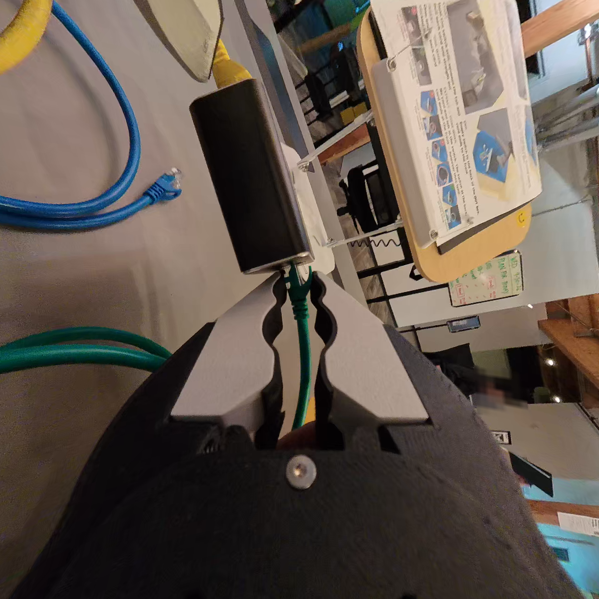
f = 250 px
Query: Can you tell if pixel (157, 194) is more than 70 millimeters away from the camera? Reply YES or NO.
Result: YES
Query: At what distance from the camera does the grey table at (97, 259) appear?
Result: 145 millimeters
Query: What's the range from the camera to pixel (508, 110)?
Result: 356 millimeters
